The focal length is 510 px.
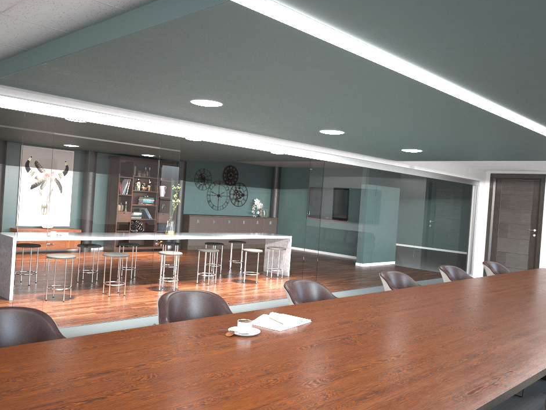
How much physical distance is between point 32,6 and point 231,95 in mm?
1423

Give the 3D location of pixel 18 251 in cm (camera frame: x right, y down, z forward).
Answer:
(-204, 37, 415)

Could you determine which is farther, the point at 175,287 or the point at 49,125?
the point at 175,287

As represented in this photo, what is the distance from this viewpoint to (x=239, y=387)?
166 centimetres

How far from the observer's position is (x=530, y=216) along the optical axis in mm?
9835

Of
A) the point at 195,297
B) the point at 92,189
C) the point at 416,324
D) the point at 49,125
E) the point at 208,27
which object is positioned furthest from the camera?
the point at 92,189

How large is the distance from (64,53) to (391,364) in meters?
2.37

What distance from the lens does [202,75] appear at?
3.10 metres

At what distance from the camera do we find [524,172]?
9.88 metres

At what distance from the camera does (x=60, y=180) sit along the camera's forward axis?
436 cm

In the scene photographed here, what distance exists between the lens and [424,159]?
7.29 metres

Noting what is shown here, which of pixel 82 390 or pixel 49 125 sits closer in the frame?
pixel 82 390

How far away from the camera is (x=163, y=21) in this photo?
2197 millimetres

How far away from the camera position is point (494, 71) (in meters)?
2.57

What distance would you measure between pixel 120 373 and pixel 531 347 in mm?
1864

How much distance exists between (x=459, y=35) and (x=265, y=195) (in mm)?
12272

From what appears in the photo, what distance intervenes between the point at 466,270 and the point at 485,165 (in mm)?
2266

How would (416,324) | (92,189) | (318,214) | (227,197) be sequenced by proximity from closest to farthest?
(416,324)
(92,189)
(318,214)
(227,197)

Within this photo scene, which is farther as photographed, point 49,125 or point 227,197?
point 227,197

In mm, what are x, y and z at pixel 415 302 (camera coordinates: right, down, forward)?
(931, 640, 3360)

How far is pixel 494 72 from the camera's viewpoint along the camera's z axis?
2.59 m

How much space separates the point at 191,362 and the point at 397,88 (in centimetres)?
204

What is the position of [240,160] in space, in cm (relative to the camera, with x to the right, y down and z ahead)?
(-64, -87, 1013)
